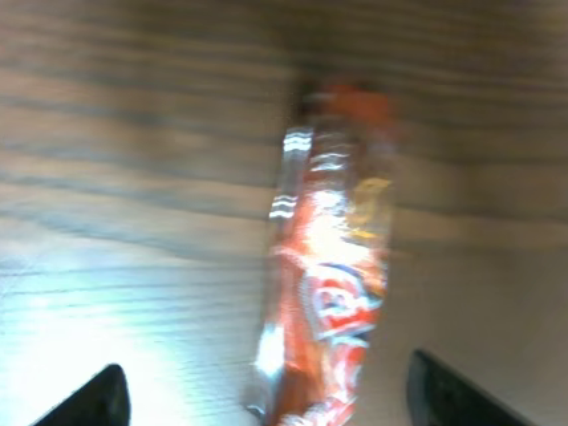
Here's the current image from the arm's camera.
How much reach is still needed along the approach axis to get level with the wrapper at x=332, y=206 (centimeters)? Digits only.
9.3
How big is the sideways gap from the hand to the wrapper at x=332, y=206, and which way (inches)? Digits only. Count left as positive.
-1.2
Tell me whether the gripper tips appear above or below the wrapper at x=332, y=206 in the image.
below
